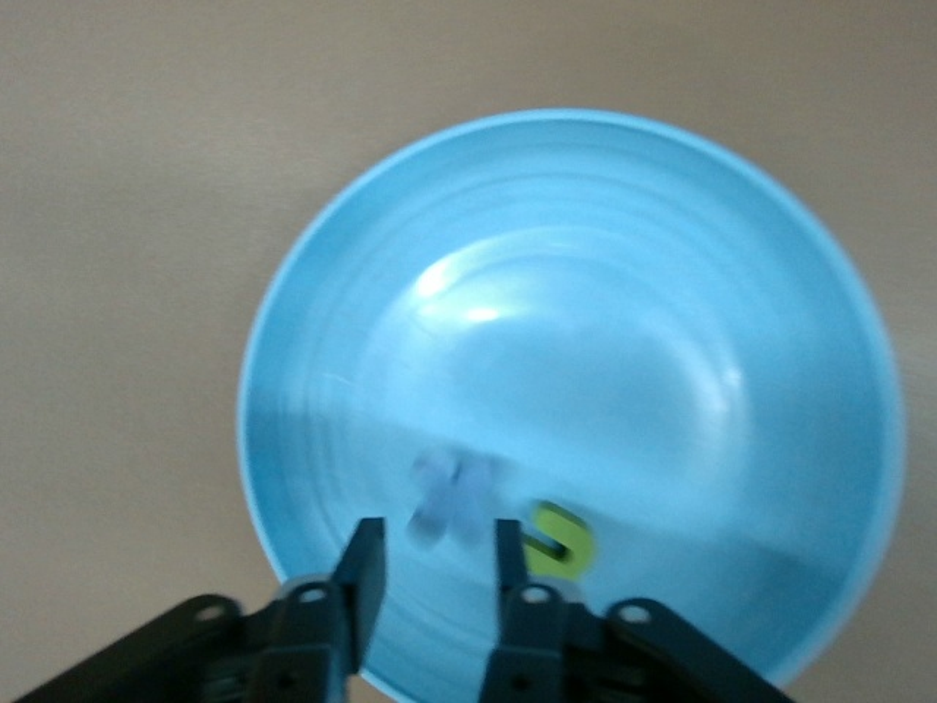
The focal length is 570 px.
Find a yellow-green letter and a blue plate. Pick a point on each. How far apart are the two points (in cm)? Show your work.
Yellow-green letter: at (557, 538), depth ≈ 19.4 cm
Blue plate: at (586, 264), depth ≈ 18.9 cm
Offset in the image plane ≈ 9.3 cm
Depth offset = 19.4 − 18.9 = 0.5 cm
Distance = √(offset in the image plane² + depth offset²) = √(9.3² + 0.5²) = 9.3 cm
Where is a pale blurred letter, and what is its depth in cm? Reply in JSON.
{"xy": [451, 495], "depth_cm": 20.2}
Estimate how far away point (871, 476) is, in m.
0.165
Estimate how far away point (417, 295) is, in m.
0.196
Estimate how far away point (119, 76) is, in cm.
20.8
